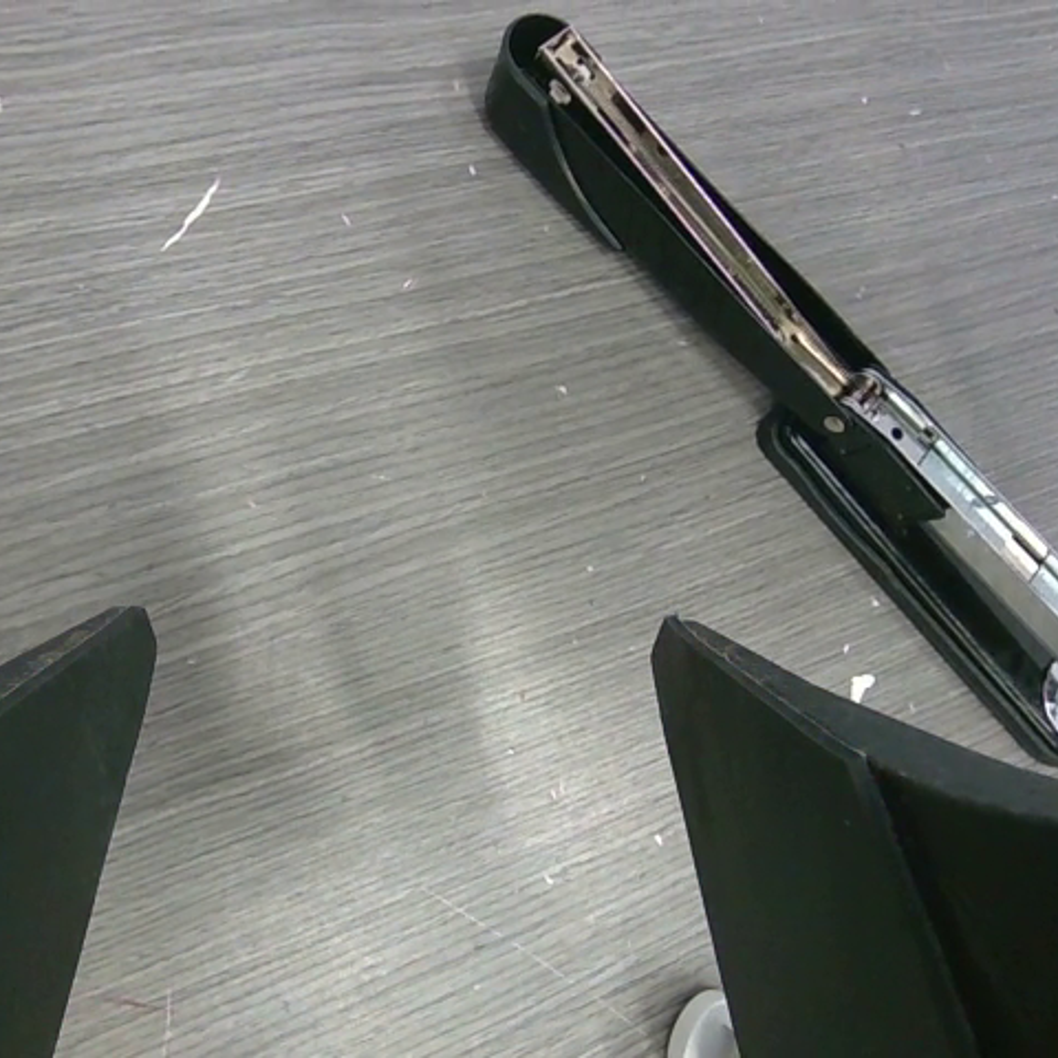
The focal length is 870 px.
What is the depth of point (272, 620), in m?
0.223
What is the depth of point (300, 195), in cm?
24.0
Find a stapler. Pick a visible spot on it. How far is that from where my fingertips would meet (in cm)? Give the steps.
Where the fingertips would meet: pixel (399, 631), depth ≈ 14.9 cm
Stapler: pixel (1001, 607), depth ≈ 25.5 cm
Ahead = object depth - fingertip depth = 25.5 - 14.9 = 10.6 cm
Right of the fingertips ≈ 17.8 cm
Down from the fingertips ≈ 0.5 cm
Distance = sqrt(ahead^2 + right^2 + down^2) = sqrt(10.6^2 + 17.8^2 + 0.5^2) = 20.7 cm
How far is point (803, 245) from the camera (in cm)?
28.2
